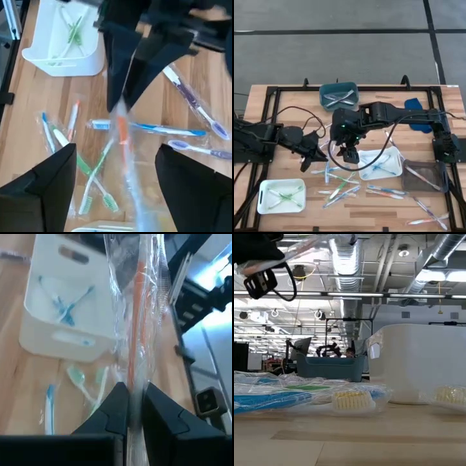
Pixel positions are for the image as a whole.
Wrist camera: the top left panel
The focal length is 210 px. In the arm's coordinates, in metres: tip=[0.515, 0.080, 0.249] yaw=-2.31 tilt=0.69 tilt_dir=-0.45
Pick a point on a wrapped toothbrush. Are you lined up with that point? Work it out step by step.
Wrapped toothbrush: at (124, 145)
Going straight down, the gripper lands at: (126, 161)
Offset right in the picture ~ -0.001 m
Offset up in the picture ~ 0.011 m
Picture right, in the arm's axes = (cos(yaw), sin(yaw)) = (cos(-2.31), sin(-2.31)) = (-0.674, -0.739)
Picture up, in the arm's axes = (-sin(yaw), cos(yaw)) = (0.739, -0.674)
Move = offset right * picture right + offset up * picture up = -0.001 * (-0.674, -0.739) + 0.011 * (0.739, -0.674) = (0.009, -0.007) m
New position = tip + move = (0.515, 0.080) + (0.009, -0.007) = (0.524, 0.073) m
Length of the move = sqrt(0.009**2 + (-0.007)**2) = 0.011 m
Lined up (within 0.02 m)? 0.011 < 0.02, so yes
